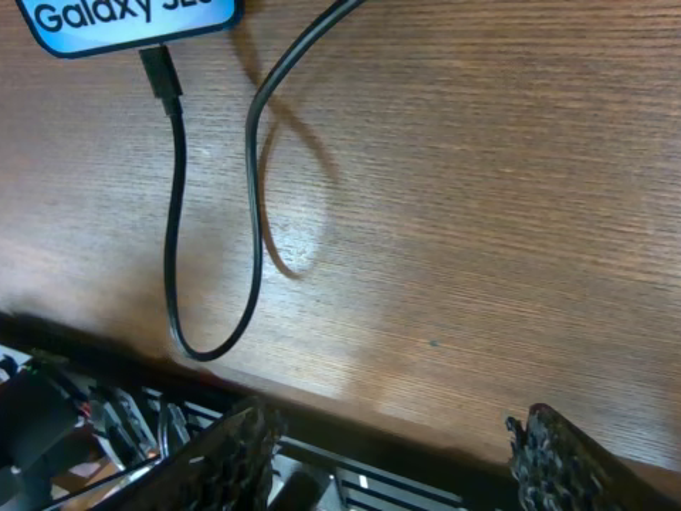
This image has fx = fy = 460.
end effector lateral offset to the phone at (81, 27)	left by 0.115 metres
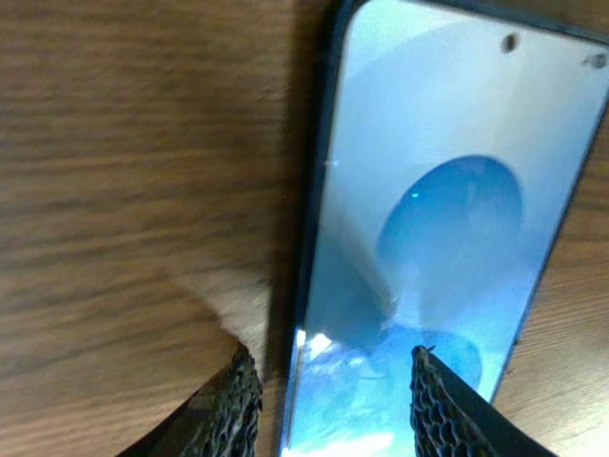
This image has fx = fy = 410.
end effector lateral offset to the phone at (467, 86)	right by 0.026 metres
